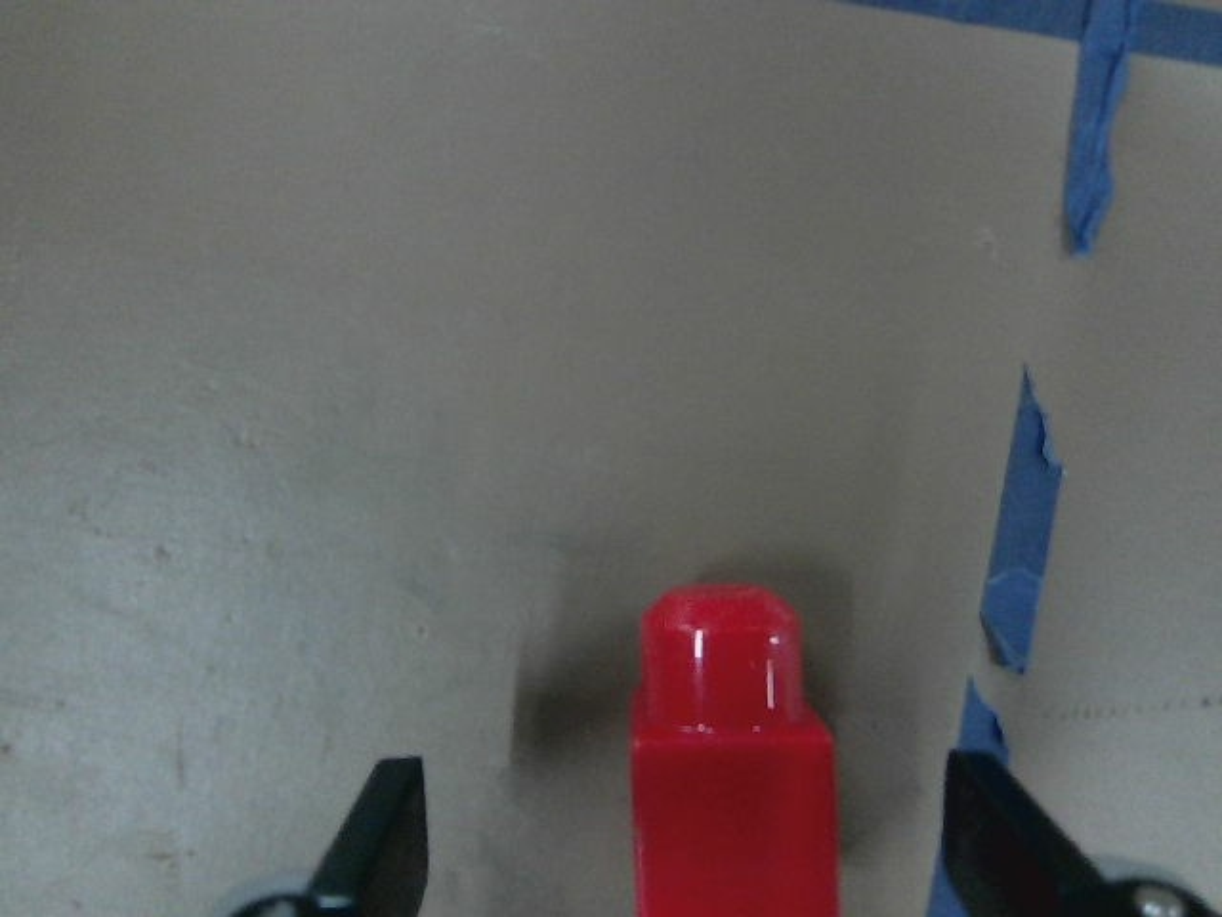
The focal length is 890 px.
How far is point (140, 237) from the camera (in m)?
0.165
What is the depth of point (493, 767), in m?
0.166
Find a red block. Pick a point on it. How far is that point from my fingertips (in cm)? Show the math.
Where the fingertips would meet: at (680, 778), depth ~ 16.0 cm
Red block: at (732, 753), depth ~ 13.4 cm
Forward = object depth - fingertip depth = 13.4 - 16.0 = -2.6 cm
Right of the fingertips ~ 0.6 cm
Down from the fingertips ~ -1.3 cm
Distance = sqrt(forward**2 + right**2 + down**2) = sqrt((-2.6)**2 + 0.6**2 + (-1.3)**2) = 3.0 cm
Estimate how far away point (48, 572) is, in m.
0.167
